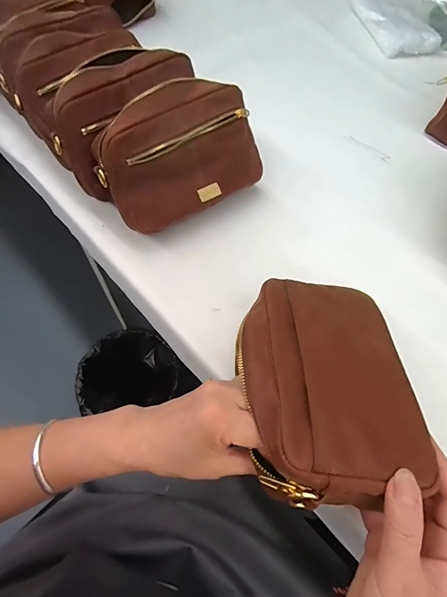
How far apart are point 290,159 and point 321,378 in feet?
1.136

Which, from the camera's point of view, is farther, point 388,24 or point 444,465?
point 388,24

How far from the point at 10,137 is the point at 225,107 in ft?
1.140

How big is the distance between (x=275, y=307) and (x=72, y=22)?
49.7 cm

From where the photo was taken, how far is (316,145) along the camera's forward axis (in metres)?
0.511

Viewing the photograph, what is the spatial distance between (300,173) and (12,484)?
1.553 ft

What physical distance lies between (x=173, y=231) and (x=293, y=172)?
0.196 meters

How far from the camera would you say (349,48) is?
791 mm

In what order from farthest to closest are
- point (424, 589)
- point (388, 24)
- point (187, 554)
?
1. point (388, 24)
2. point (187, 554)
3. point (424, 589)

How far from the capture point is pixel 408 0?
785 millimetres

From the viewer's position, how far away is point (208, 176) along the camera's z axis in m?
0.395

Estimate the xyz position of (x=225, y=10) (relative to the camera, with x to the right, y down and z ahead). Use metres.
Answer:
(0.006, -0.695, 0.822)

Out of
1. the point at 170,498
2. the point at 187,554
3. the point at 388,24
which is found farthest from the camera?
the point at 388,24

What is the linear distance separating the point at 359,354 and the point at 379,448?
74mm

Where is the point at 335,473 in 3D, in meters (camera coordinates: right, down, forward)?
(0.070, 0.110, 0.213)

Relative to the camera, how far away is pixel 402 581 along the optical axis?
0.194m

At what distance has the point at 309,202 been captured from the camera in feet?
1.532

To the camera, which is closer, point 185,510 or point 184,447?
point 184,447

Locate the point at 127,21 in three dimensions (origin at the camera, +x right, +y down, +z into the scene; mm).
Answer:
(-197, -570, 701)

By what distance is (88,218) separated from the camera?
463mm

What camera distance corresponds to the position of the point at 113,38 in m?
0.454

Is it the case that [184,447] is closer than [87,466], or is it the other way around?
[184,447]

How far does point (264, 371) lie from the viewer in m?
0.247
